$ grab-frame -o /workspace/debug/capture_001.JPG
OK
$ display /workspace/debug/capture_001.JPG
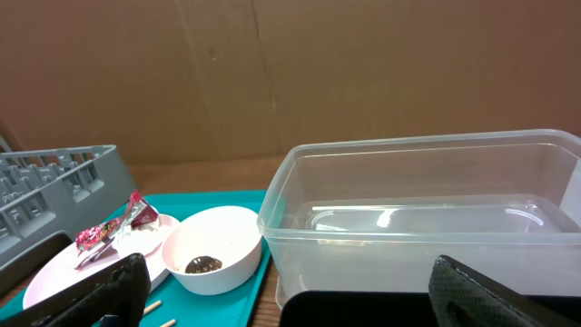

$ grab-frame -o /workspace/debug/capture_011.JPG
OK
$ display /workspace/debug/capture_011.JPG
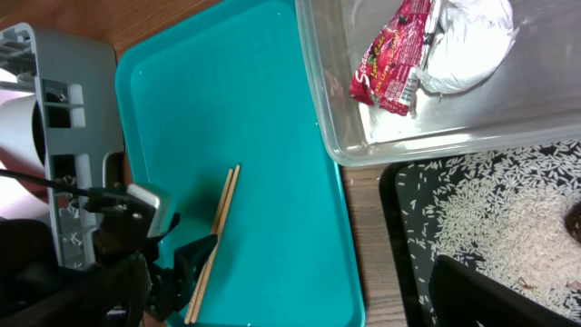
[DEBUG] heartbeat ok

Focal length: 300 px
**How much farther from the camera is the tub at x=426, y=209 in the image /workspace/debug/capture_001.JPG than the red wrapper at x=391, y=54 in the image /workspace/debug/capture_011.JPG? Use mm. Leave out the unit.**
134

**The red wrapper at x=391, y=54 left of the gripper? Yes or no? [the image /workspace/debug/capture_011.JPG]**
No.

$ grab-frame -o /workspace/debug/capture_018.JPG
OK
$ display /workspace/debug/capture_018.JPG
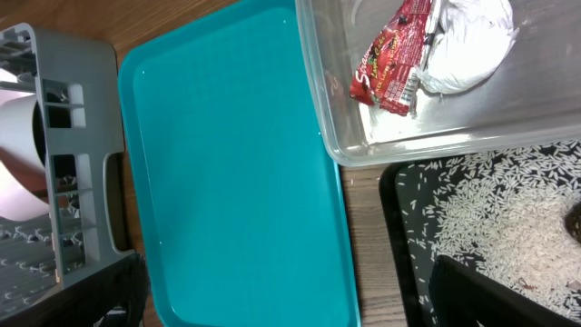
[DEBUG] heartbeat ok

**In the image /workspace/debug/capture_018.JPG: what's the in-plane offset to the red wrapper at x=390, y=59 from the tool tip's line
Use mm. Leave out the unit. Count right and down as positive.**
91, -46

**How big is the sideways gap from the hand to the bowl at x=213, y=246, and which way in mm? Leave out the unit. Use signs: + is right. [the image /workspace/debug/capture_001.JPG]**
-96

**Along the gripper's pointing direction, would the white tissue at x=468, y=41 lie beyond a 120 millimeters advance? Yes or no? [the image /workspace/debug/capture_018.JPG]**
Yes.

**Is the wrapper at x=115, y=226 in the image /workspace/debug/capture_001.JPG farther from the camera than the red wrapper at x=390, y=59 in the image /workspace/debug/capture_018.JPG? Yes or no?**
Yes.

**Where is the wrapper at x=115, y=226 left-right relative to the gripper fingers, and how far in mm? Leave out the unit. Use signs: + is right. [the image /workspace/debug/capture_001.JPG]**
-233

